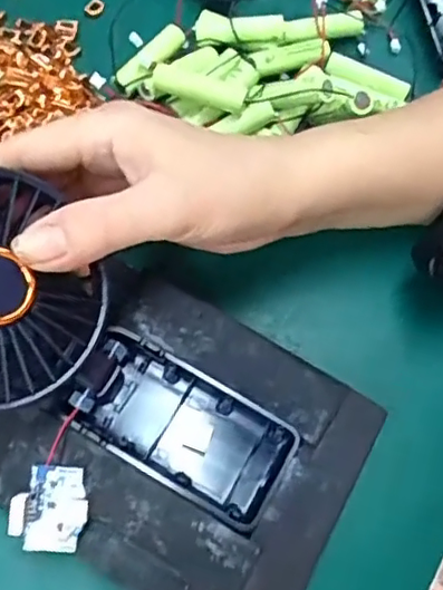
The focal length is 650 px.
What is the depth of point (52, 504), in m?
0.235
